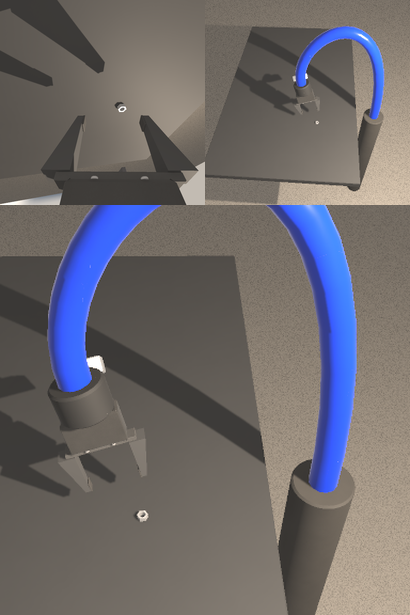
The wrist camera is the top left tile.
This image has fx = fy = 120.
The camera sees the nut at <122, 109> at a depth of 202 mm.
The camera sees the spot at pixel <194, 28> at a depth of 133 mm.
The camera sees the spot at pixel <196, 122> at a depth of 1954 mm.
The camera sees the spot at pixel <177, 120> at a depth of 270 mm.
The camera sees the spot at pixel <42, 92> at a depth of 154 mm.
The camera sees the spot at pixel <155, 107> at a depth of 222 mm.
